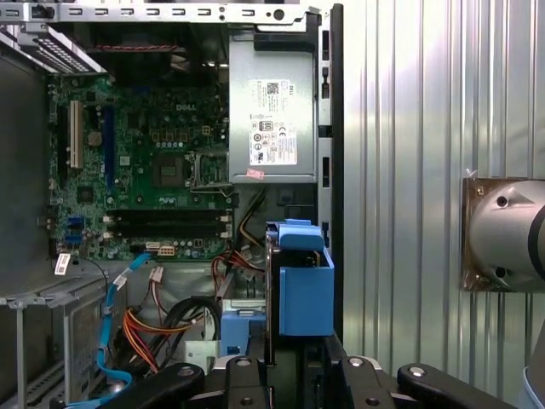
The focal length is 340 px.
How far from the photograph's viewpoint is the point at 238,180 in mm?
304

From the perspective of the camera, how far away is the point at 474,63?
1.537 ft

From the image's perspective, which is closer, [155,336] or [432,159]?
[155,336]

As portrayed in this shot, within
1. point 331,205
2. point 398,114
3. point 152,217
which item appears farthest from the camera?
point 398,114

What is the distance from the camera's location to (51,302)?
308 millimetres

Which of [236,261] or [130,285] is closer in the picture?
[236,261]

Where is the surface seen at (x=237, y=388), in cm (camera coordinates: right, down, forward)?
(-1.0, 4.9, 9.2)

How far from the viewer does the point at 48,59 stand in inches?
15.28

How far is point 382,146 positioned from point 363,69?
111mm

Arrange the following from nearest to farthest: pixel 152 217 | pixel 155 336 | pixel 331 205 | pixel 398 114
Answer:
1. pixel 331 205
2. pixel 155 336
3. pixel 152 217
4. pixel 398 114

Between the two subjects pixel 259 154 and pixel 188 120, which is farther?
pixel 188 120

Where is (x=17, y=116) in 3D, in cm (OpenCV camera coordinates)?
(-29.6, -10.8, 38.6)

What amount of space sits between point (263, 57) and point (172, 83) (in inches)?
5.19

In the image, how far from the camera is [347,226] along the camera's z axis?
468 millimetres

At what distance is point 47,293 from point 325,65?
1.142ft

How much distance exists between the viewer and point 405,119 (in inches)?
18.39

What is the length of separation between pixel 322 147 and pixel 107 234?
0.295 meters

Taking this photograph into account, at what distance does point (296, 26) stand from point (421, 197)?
29.4 cm

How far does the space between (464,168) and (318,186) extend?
0.288 meters

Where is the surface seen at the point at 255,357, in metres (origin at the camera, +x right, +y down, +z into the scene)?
(-0.006, 0.050, 0.113)

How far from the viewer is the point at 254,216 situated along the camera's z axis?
0.454 m

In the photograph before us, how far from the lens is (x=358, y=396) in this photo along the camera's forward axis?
8.8 centimetres

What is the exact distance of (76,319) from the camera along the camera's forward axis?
332 mm
